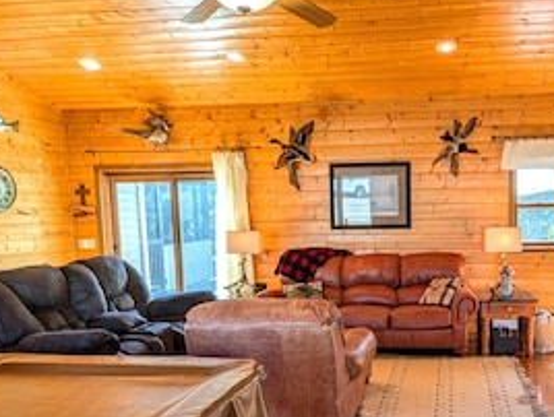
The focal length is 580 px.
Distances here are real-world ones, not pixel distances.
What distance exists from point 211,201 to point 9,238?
7.38 ft

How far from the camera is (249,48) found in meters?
5.82

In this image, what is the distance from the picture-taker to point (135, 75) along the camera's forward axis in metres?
6.69

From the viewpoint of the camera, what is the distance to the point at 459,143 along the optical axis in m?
6.28

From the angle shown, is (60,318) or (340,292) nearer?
(60,318)

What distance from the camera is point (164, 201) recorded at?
25.9 feet

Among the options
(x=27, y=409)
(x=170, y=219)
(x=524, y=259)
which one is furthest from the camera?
(x=170, y=219)

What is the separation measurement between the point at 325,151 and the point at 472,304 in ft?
8.36

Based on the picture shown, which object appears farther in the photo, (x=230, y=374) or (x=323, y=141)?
(x=323, y=141)

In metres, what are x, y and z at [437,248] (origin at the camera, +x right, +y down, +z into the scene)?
(1.89, 0.48, 6.52)

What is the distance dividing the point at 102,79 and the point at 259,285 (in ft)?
9.23

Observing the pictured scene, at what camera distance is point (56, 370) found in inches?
98.0

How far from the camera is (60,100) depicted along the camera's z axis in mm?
7616

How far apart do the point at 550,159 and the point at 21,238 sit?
5.95 meters

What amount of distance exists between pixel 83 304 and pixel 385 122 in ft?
12.0

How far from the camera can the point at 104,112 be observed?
7.79 metres

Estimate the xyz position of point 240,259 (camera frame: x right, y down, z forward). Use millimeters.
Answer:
(-379, 638, 7125)

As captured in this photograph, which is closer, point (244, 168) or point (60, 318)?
point (60, 318)

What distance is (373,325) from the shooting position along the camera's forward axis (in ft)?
18.4

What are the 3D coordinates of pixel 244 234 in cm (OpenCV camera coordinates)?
(-31, 32, 674)

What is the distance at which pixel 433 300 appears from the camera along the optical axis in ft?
18.4

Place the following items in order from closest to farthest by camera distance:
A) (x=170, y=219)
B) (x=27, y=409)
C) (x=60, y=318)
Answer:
(x=27, y=409) < (x=60, y=318) < (x=170, y=219)

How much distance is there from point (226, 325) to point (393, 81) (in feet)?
12.5
